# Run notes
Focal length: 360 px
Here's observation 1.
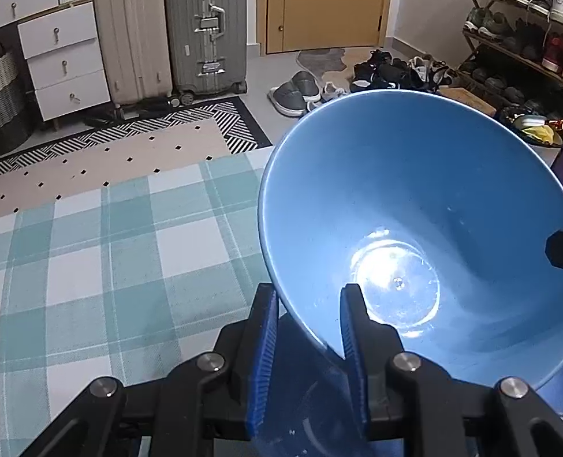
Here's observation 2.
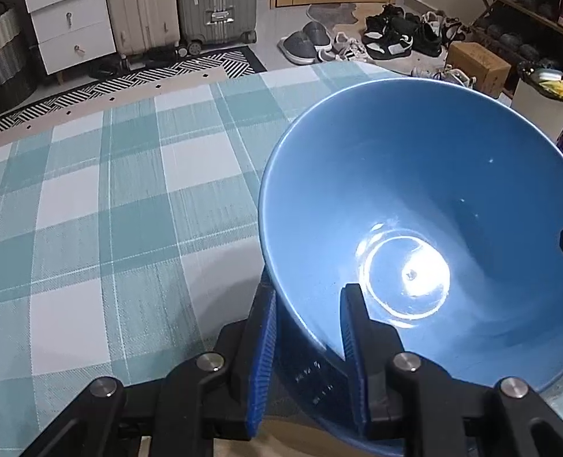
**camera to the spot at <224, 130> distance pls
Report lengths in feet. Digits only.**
1.5

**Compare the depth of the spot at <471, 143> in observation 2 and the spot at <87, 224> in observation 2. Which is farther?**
spot at <87, 224> in observation 2

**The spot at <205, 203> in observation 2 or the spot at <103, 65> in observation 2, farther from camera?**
spot at <103, 65> in observation 2

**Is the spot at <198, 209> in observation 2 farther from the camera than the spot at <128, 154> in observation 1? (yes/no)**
no

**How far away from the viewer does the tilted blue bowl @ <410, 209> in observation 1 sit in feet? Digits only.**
0.7

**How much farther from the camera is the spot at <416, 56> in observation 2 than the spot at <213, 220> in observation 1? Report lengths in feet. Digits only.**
3.9

